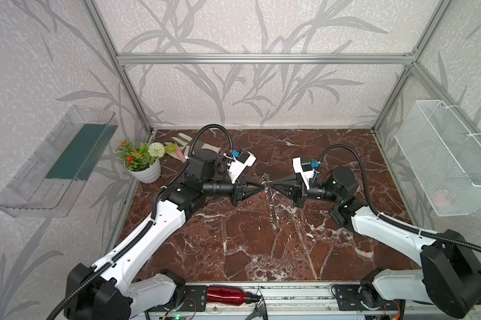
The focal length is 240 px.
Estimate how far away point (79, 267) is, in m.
0.407
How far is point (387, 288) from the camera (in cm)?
60.8
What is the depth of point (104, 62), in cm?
92.6
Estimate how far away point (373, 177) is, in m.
1.057
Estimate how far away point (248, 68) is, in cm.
103.0
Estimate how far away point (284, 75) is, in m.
1.062
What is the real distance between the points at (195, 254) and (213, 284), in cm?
11.6
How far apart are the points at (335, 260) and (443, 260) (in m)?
0.451
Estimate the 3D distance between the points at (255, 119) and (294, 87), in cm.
26.0
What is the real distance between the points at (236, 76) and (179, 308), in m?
0.885
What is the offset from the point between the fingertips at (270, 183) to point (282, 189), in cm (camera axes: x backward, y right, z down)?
-0.4, 3.8, 1.7
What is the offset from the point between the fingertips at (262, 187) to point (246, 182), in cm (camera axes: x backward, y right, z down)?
4.6, -4.7, -2.0
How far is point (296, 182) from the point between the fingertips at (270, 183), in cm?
7.8
